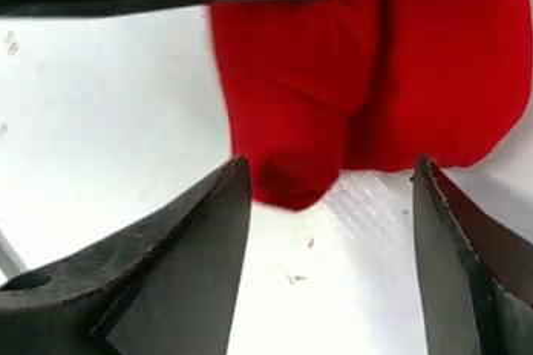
**Question:** Determine whether the gripper is lined up with the red sock at pixel (452,84) to a tolerance of 0.045 metres.
A: No
B: Yes
**Answer:** B

**Question:** Approach-axis distance from fingertips to the red sock at pixel (452,84), please. Measure in meters.
**Answer:** 0.023 metres

**Question:** side-to-side offset of the red fabric at pixel (360,80) from fingertips
Measure in meters.
**Answer:** right by 0.008 metres

**Question:** Project the fingertip-to-red fabric at pixel (360,80) vector onto the approach axis: how long is it?
A: 0.005 metres
B: 0.012 metres
C: 0.026 metres
**Answer:** C

